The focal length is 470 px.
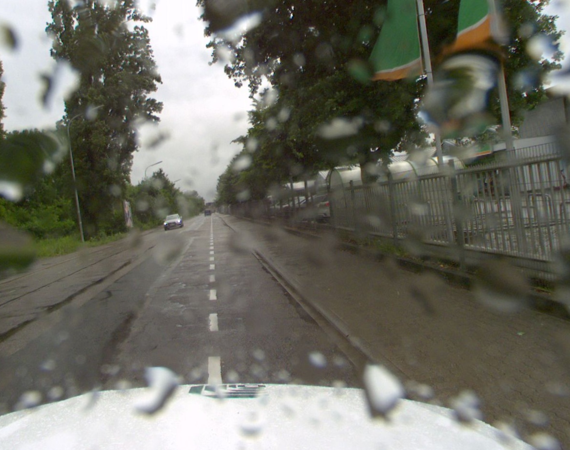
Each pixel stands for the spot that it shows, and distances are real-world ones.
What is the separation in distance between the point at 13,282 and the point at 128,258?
4005 mm

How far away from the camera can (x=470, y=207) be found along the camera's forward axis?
24.9 feet

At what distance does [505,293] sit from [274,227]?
20.8 meters

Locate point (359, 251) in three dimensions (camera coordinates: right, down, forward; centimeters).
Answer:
(165, 59, 1140)

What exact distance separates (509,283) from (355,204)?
6.64 metres

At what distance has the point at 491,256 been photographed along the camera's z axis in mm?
6812

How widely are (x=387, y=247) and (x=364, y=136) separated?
3.38 m

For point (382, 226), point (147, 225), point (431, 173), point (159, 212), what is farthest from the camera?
point (159, 212)

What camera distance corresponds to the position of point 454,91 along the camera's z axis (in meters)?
12.7

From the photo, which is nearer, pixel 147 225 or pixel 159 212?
pixel 147 225

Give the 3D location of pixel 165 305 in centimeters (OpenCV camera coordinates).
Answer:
(-196, 127, 738)

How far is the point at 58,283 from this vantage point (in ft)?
38.2

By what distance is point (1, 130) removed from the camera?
46398 millimetres

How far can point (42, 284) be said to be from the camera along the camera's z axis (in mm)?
12008

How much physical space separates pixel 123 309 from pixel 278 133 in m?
14.8

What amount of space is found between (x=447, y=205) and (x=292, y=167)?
604 inches

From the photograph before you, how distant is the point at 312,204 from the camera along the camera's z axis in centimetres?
1743

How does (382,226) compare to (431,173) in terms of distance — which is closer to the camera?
(431,173)

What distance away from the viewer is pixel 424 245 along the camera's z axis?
29.6 ft

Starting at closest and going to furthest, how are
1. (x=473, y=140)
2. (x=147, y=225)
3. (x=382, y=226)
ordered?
(x=382, y=226), (x=473, y=140), (x=147, y=225)

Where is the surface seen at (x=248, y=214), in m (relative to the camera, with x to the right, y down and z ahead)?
(-4.00, -1.08, 47.51)

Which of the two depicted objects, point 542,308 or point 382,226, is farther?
point 382,226

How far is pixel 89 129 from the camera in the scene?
42.5 metres
